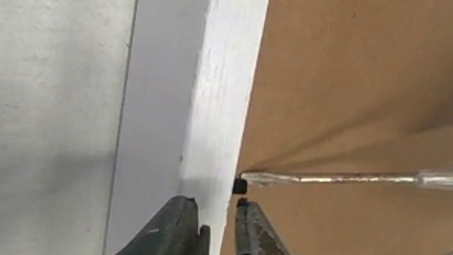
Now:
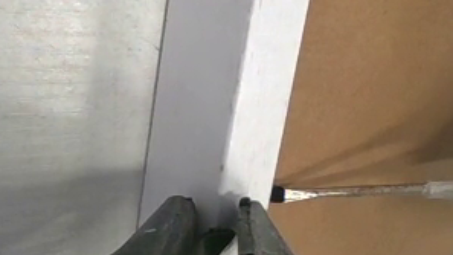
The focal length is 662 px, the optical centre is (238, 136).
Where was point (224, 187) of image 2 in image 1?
[186, 175]
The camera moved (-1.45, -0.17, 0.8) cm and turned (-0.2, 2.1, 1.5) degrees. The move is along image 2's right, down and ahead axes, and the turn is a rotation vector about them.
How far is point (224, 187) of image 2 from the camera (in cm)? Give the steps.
In image 1: (186, 175)
Lens distortion: small
Without the rotation = (186, 175) rotated by (0.2, -2.1, -1.5) degrees = (163, 174)
Parallax in x = 163 - 224 = -61 px
Pixels from centre = 163 - 238 = -75 px
Depth = (focal length * move right - pixels from centre * move ahead) / parallax = (662 * (-1.45) - (-75) * 0.8) / (-61) = (-959.9 - (-60)) / (-61) = -899.9 / (-61) = 14.8 cm
